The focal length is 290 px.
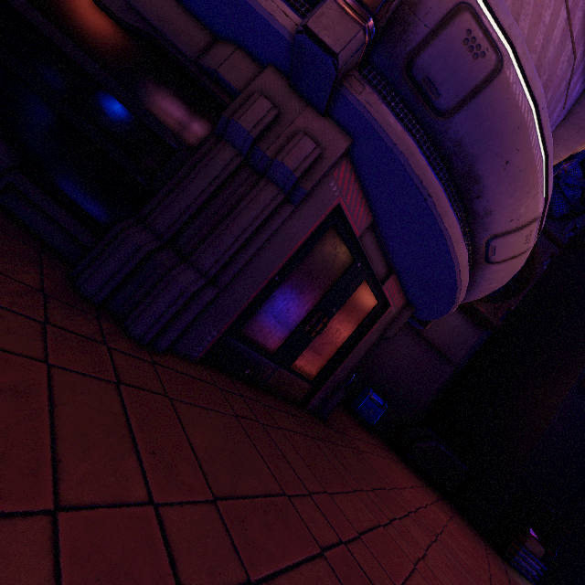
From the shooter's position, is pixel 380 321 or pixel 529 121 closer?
pixel 529 121

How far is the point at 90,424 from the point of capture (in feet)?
5.03

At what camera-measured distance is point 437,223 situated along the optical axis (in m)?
3.23

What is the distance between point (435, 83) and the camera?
264cm

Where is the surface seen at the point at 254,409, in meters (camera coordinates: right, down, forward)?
(-0.46, 1.41, 3.52)

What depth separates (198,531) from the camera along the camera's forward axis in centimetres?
147

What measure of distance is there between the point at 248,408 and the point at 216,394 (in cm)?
53

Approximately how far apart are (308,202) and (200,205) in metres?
1.17

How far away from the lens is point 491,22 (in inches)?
100

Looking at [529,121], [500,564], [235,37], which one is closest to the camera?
[529,121]

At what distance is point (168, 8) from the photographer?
3.28m

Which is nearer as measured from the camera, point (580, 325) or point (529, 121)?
point (529, 121)

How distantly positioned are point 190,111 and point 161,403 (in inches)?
126

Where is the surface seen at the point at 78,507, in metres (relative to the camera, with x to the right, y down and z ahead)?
(-0.84, 0.84, 1.15)

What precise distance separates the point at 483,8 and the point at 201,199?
9.88 feet

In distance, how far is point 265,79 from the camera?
3010 mm

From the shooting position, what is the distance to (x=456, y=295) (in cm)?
430

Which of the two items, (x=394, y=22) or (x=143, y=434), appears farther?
(x=394, y=22)

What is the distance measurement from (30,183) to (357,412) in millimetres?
10384

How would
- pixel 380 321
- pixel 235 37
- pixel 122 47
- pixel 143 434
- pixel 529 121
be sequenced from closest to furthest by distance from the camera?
pixel 143 434
pixel 529 121
pixel 235 37
pixel 122 47
pixel 380 321

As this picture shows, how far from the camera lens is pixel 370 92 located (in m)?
2.65

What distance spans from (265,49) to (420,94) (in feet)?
5.17

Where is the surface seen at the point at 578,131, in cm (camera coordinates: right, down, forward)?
(567, -320, 580)
